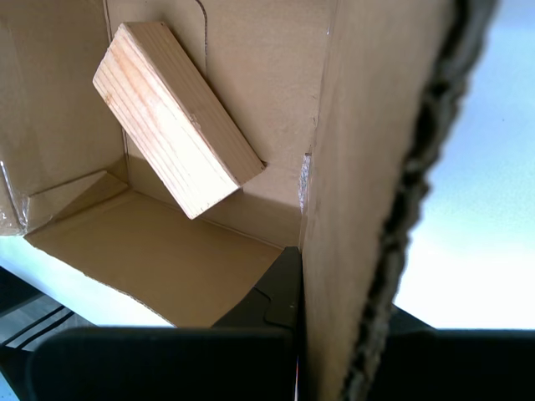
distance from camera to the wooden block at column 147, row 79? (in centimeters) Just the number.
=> 20.9
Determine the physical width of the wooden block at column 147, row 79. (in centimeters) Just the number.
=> 6.9
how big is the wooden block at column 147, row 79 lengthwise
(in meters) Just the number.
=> 0.125
